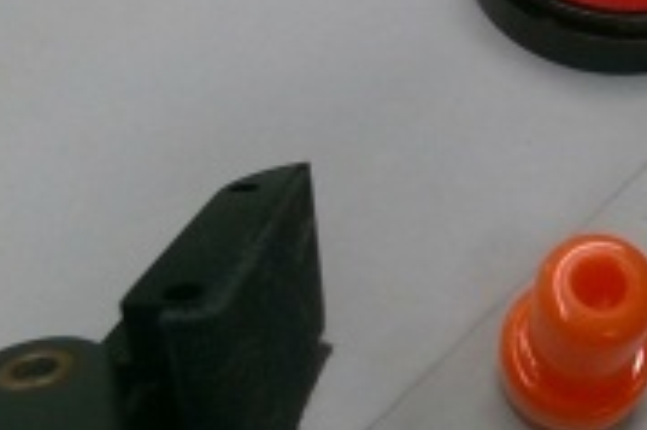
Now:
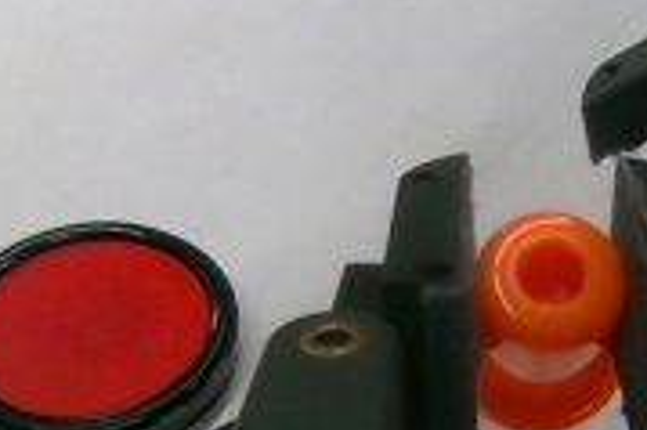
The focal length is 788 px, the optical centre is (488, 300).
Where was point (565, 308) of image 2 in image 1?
moved
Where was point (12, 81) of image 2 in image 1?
out of view
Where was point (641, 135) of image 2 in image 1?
moved
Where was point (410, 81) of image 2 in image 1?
out of view
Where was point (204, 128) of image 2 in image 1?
out of view
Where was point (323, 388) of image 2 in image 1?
on the gripper
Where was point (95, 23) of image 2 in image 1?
out of view
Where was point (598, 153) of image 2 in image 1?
moved
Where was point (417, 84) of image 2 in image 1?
out of view
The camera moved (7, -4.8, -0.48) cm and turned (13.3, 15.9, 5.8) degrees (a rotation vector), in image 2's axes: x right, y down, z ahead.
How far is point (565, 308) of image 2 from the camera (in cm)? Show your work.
In image 1: it moved, so can't triangulate
Depth by eye ≈ 10.0 cm
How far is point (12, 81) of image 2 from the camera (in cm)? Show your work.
In image 1: out of view, so can't triangulate
Depth by eye ≈ 26.0 cm
